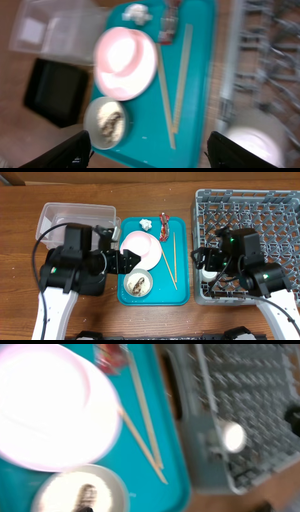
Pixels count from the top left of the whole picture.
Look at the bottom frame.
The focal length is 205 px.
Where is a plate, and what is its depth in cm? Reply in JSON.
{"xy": [39, 401], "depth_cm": 26.9}
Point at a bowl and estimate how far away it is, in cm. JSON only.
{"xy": [78, 502], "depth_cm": 30.1}
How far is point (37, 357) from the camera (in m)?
0.27
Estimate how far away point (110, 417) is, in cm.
34.9
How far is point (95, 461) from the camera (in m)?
0.34
